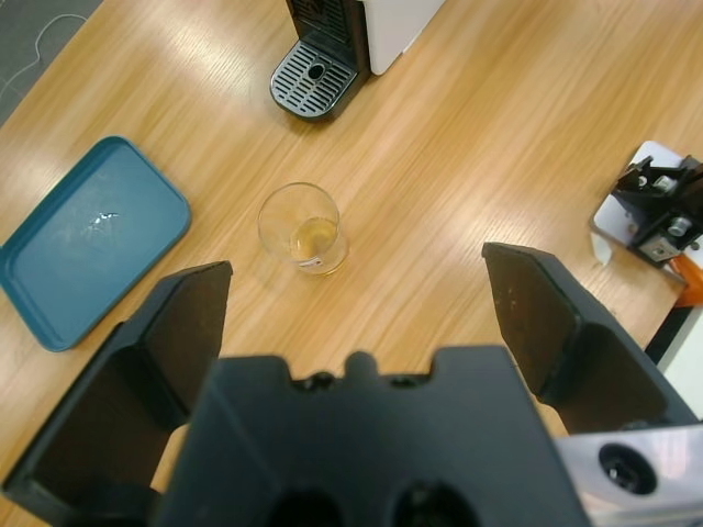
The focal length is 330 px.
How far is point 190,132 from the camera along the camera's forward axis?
39.6 cm

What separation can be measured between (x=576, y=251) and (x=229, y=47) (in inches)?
18.53

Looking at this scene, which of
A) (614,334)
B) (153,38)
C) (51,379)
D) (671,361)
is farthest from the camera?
(153,38)

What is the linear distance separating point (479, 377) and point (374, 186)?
1.088 ft

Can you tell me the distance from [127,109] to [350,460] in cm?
53.2

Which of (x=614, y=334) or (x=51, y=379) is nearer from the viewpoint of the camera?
(x=614, y=334)

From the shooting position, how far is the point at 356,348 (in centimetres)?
33.8

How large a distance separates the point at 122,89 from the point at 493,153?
470 mm

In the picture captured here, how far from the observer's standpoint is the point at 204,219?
378 millimetres

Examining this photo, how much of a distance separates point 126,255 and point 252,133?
205 millimetres

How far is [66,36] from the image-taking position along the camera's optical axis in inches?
56.44

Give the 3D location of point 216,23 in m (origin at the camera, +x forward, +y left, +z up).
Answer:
(0.414, 0.182, 0.336)

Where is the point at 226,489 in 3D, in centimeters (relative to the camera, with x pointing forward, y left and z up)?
(4.0, 1.6, -2.5)

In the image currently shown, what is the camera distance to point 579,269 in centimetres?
32.4

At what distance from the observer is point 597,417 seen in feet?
0.238

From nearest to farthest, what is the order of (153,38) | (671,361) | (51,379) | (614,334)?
1. (614,334)
2. (671,361)
3. (51,379)
4. (153,38)

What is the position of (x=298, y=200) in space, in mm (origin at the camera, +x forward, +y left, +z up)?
(304, 56, 79)

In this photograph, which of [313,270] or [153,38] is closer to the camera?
[313,270]

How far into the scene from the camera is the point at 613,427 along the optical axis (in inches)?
2.66

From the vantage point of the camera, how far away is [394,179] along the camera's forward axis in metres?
0.358

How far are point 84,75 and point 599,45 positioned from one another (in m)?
0.643

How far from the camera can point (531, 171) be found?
0.342 metres

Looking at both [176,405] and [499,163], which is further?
[499,163]
